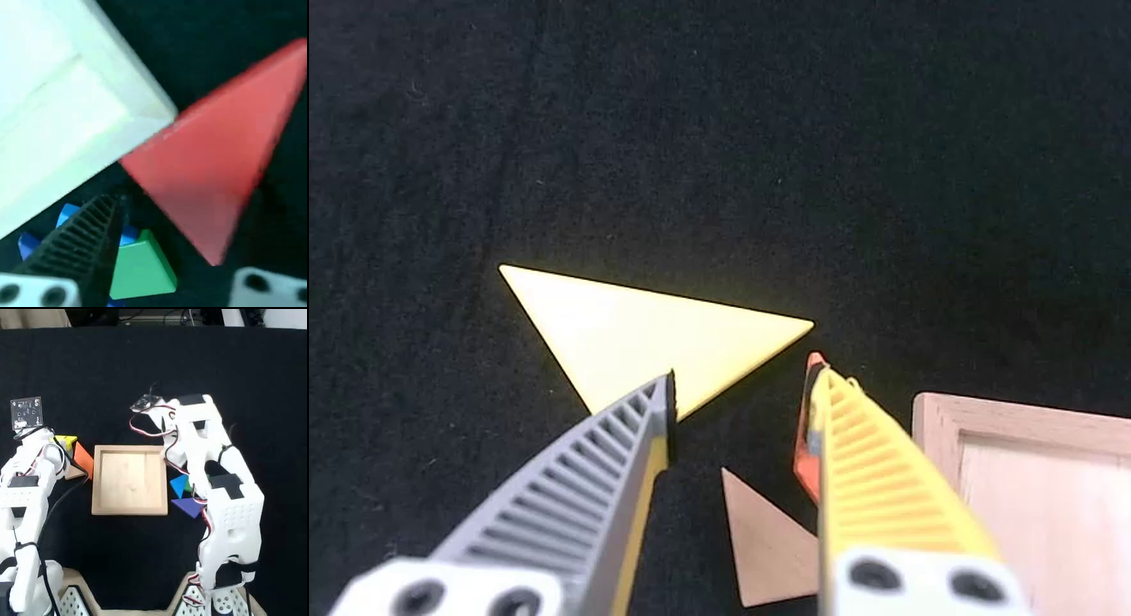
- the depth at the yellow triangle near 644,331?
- 179mm
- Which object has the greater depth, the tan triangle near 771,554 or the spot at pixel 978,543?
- the tan triangle near 771,554
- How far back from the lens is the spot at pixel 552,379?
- 176mm
